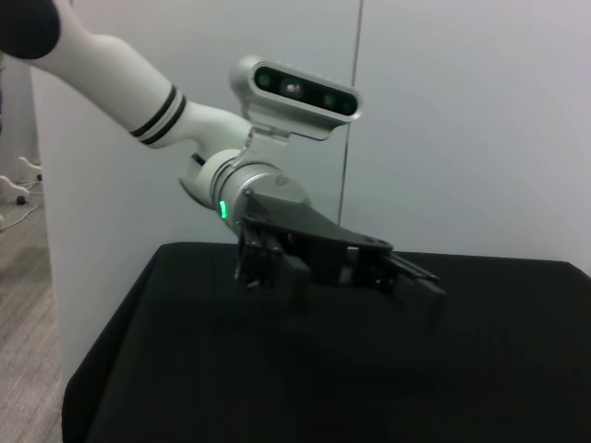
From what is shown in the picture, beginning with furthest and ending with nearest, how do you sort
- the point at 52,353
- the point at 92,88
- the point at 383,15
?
the point at 52,353
the point at 383,15
the point at 92,88

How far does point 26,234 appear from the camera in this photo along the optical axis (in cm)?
237.9

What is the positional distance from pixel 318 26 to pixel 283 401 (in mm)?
434

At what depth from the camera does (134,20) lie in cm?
65.9

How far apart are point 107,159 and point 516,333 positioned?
0.537 m

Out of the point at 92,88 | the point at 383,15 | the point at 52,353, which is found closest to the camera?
the point at 92,88

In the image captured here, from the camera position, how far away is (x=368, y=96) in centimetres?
70.6

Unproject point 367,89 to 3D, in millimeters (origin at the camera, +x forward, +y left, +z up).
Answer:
(703, -82, 167)

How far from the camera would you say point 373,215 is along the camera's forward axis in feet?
2.507

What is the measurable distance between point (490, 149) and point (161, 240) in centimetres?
45.7

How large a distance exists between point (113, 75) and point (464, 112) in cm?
47.7

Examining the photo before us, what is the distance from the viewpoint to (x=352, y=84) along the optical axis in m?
0.698

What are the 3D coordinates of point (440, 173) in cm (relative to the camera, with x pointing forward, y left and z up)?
(75.1, -18.6, 6.7)

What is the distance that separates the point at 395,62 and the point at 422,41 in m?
0.040

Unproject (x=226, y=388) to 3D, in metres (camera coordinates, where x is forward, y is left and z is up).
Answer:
(0.491, 0.066, -0.145)

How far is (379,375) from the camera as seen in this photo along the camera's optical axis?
537 millimetres

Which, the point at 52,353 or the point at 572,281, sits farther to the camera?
the point at 52,353

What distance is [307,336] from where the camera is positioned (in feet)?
1.918

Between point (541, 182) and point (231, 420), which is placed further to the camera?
point (541, 182)

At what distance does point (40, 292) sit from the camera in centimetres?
199.1

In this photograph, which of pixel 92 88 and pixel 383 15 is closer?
pixel 92 88

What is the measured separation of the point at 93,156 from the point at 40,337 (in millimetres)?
1254

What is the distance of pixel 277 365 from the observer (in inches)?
20.86
